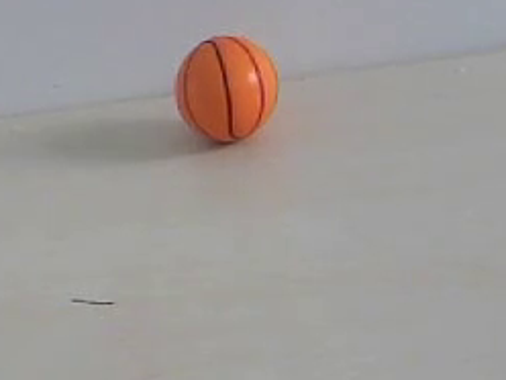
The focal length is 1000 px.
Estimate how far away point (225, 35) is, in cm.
63.5
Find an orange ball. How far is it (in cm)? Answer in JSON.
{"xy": [229, 82], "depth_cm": 56.6}
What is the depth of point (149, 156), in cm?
60.3
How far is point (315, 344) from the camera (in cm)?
41.7
